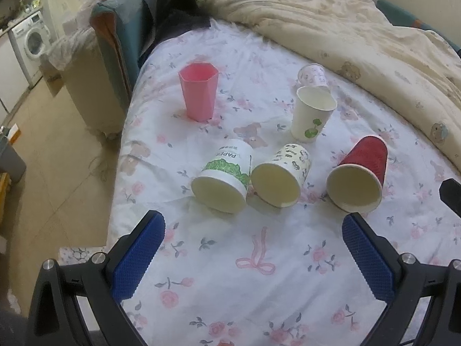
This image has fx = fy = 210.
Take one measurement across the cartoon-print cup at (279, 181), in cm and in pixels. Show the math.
Actual size ≈ 8.7 cm
Edge pixels: (259, 196), (310, 159)
Size in the image = √((310 − 259)² + (196 − 159)²) = 63 px
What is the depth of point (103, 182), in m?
0.762
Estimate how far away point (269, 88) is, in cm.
45.7
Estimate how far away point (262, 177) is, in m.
0.267
